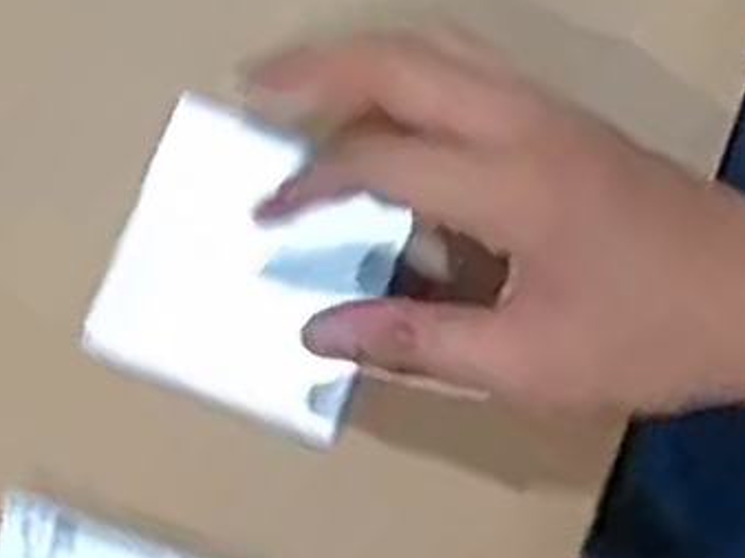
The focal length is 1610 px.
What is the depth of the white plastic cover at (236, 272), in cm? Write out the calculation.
Endpoints: (303, 138), (201, 400)
Actual size ≈ 9.1 cm
Apparent size = √((303 − 201)² + (400 − 138)²) = 281 px
Depth = focal length × actual size / apparent size = 1610 × 9.1 / 281 = 52.1 cm
